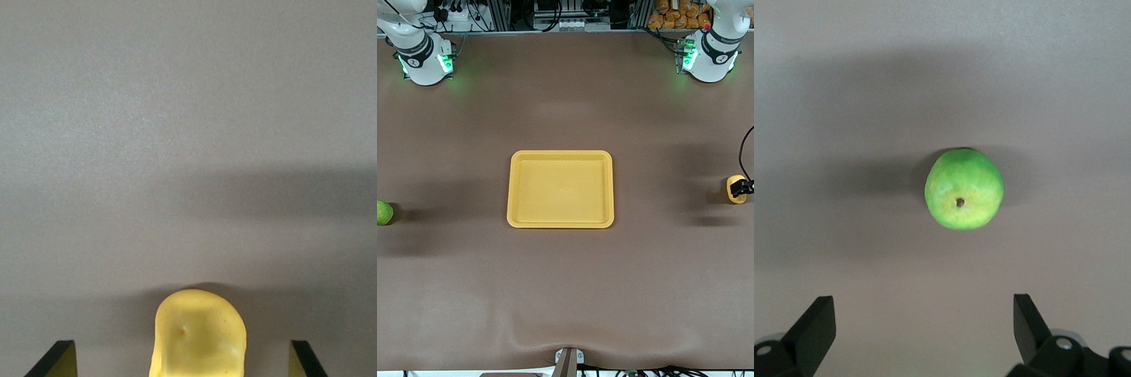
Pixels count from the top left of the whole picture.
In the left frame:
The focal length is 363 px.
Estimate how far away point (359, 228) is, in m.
0.210
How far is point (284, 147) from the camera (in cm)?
20.5
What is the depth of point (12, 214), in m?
0.221
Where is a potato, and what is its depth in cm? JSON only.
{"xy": [195, 367], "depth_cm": 18.2}
